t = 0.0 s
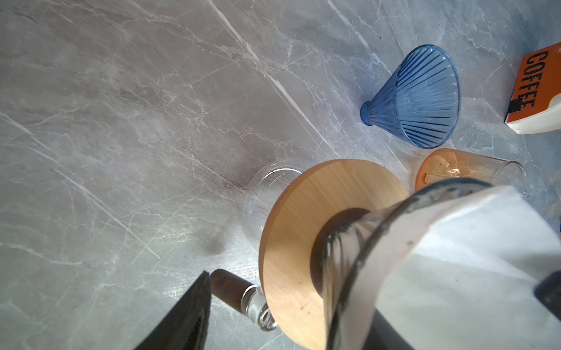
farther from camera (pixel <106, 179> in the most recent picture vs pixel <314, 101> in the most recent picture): pixel <314, 101> in the most recent picture
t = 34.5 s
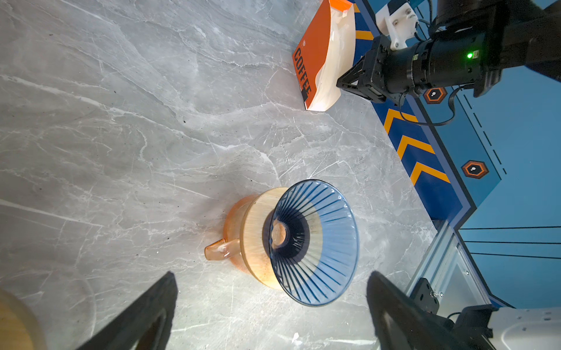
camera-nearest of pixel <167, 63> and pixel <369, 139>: pixel <167, 63>
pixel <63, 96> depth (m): 0.234
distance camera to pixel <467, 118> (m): 0.456
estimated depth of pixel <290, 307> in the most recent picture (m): 0.298
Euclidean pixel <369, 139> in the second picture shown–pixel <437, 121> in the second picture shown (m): 0.180
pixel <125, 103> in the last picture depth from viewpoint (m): 0.263
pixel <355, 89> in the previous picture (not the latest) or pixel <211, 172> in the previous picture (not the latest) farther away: pixel <355, 89> in the previous picture (not the latest)
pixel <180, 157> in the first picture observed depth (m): 0.205
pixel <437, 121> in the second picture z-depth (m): 0.501
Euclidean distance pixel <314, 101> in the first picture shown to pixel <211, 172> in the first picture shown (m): 0.149
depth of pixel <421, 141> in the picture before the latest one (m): 0.212
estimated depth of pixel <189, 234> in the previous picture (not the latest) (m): 0.213
